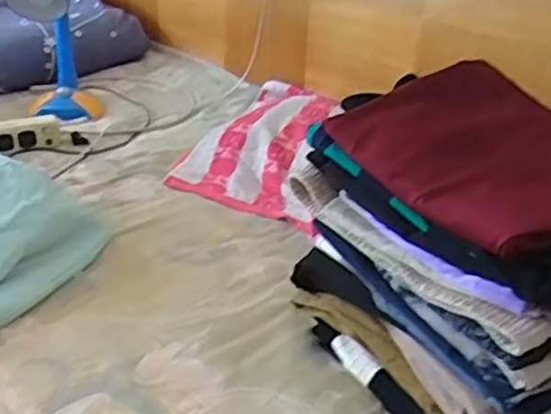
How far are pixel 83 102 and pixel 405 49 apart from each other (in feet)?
2.203

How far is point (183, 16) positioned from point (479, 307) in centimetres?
118.6

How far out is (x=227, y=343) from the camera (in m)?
0.824

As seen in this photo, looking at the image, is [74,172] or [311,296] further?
[74,172]

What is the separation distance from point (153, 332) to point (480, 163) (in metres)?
0.438

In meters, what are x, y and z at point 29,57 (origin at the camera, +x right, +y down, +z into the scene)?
(-0.556, -0.337, 1.517)

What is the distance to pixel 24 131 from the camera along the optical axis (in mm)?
1259

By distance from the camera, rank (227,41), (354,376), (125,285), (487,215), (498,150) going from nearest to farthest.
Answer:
(487,215) < (498,150) < (354,376) < (125,285) < (227,41)

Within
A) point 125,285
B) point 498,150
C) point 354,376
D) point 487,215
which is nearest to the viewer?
point 487,215

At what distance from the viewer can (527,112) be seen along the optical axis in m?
0.718

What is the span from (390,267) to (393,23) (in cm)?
67.0

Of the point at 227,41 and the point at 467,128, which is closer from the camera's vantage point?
the point at 467,128

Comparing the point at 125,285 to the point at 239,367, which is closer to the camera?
the point at 239,367

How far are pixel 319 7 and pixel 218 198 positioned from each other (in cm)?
44.6

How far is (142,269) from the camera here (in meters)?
0.984

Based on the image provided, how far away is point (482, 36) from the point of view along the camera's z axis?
1.129 metres

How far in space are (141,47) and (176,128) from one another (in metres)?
0.368

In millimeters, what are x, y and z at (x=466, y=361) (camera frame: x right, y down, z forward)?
(170, 138, 647)

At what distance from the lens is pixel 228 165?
1.223 metres

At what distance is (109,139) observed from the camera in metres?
1.335

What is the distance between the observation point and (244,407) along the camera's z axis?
2.434 ft

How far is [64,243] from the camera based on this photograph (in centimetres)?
93.7

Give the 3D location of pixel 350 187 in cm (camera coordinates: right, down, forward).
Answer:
(7.4, -2.0, 70.0)
